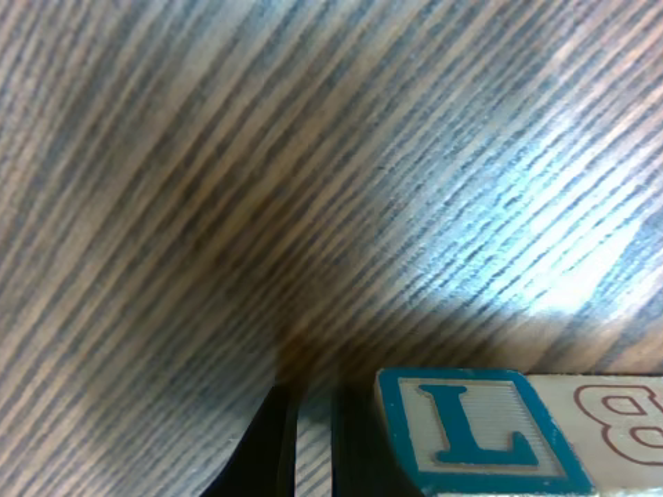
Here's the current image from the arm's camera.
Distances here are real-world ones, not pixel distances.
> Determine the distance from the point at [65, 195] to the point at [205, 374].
Approx. 4.4 cm
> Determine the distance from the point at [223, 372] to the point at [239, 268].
Approx. 2.4 cm
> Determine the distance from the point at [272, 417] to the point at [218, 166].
Approx. 4.4 cm
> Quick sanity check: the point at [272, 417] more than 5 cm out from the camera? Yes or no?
Yes
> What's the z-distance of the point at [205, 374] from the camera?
Approx. 9.3 cm
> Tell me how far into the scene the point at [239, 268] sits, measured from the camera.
Approx. 8.4 cm
